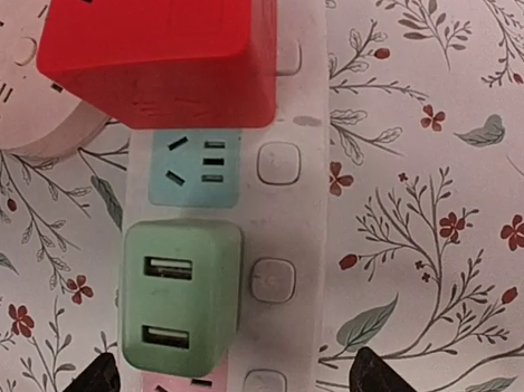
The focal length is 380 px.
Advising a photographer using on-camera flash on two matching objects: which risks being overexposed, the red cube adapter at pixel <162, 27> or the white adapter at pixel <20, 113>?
the red cube adapter
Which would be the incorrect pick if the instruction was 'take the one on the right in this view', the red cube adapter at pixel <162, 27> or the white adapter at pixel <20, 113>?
the white adapter
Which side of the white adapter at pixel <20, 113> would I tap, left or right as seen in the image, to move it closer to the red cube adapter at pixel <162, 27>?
left
